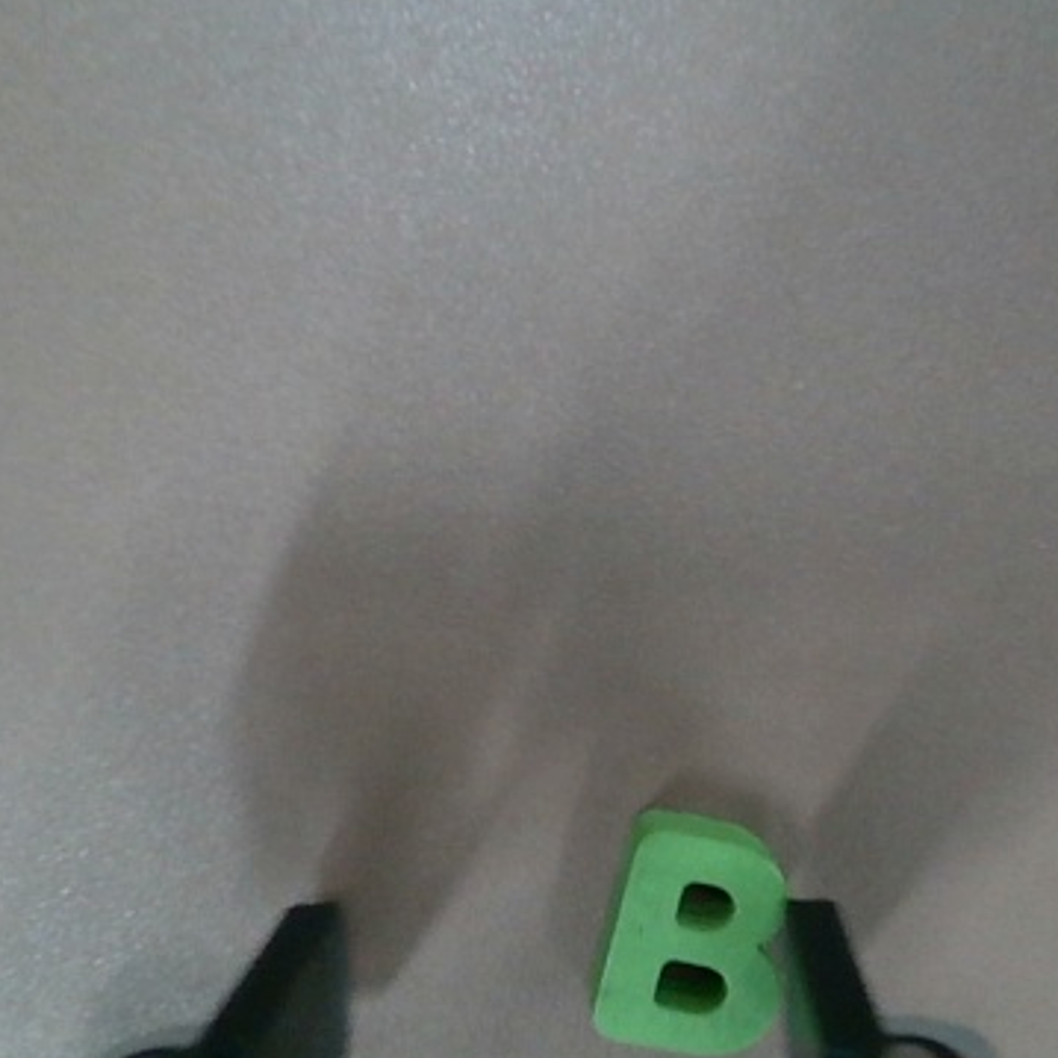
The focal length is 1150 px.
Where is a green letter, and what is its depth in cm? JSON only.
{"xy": [685, 974], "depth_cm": 15.5}
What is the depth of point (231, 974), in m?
0.16
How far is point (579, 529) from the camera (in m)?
0.15
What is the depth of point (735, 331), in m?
0.15
